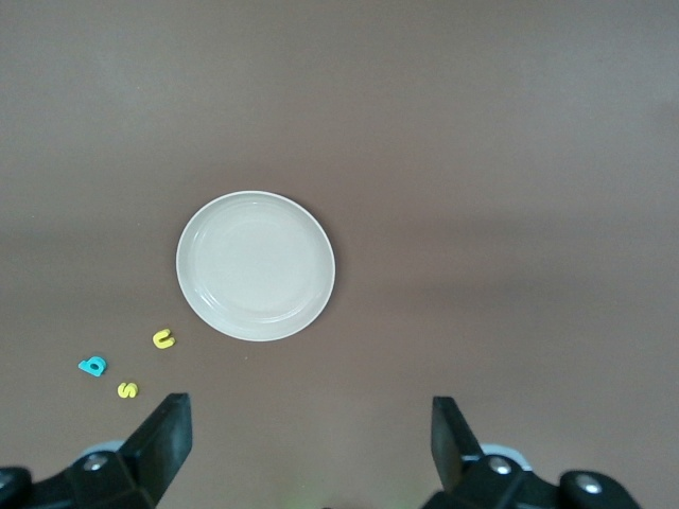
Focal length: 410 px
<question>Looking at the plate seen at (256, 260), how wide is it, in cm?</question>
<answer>Around 19.8 centimeters</answer>
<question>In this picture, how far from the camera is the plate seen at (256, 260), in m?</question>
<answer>Around 0.532 meters</answer>
